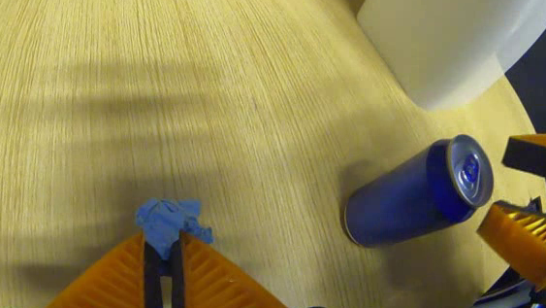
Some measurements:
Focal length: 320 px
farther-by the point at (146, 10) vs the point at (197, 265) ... 12.7 centimetres
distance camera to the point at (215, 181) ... 20.1 centimetres
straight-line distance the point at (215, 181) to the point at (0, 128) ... 15.7 centimetres
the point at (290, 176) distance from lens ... 22.3 centimetres
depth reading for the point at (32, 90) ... 17.0 centimetres
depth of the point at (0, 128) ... 15.1 centimetres
